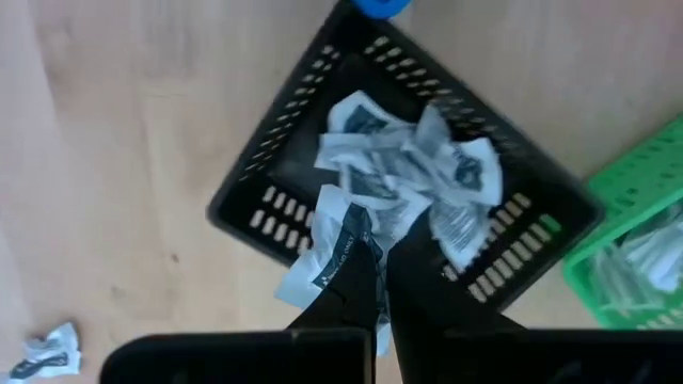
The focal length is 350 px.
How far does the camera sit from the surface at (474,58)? The surface at (474,58) has a depth from the camera of 180 millimeters.
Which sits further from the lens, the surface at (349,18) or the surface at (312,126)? Comparing how far the surface at (312,126) and the surface at (349,18) are from the camera, the farther is the surface at (312,126).
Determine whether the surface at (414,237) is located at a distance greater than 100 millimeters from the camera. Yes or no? yes
